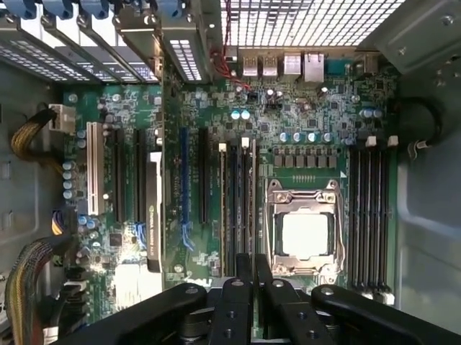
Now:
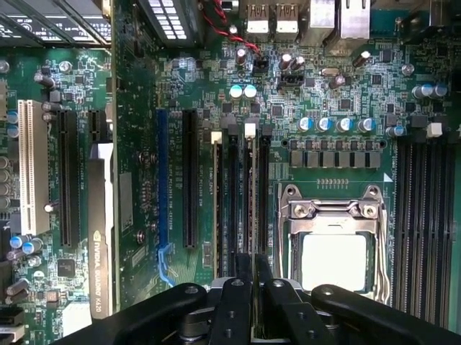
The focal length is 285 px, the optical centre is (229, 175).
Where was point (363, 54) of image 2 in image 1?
[323, 89]
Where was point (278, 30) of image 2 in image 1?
[263, 74]
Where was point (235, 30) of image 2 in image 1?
[234, 73]
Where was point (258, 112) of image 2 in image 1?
[251, 129]
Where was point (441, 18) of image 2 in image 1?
[373, 66]
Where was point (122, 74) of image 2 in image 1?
[166, 110]
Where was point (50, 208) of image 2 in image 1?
[107, 196]
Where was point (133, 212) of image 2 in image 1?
[171, 197]
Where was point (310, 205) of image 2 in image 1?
[287, 193]
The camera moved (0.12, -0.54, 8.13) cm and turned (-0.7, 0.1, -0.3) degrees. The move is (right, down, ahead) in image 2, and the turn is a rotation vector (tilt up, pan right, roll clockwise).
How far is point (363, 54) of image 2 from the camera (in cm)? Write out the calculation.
Match in image 1: (323, 89)
Lens distortion: small
Corrected for the turn = (323, 89) rotated by (0.7, -0.1, 0.3) degrees = (323, 86)
Disparity in x = 323 - 363 = -40 px
Pixels from centre = 323 - 229 = 94 px
Depth = (focal length * move right - pixels from centre * move ahead) / disparity = (285 * 0.12 - 94 * 8.13) / (-40) = (34.2 - 764.22) / (-40) = -730.02 / (-40) = 18.3 cm
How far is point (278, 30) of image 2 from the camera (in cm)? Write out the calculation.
Match in image 1: (263, 74)
Lens distortion: small
Corrected for the turn = (263, 74) rotated by (0.7, -0.1, 0.3) degrees = (263, 70)
Disparity in y = 70 - 30 = 40 px
Pixels from centre = 70 - 175 = -105 px
Depth = (focal length * move down - pixels from centre * move ahead) / disparity = (285 * (-0.54) - (-105) * 8.13) / 40 = (-153.9 - (-853.65)) / 40 = 699.75 / 40 = 17.5 cm
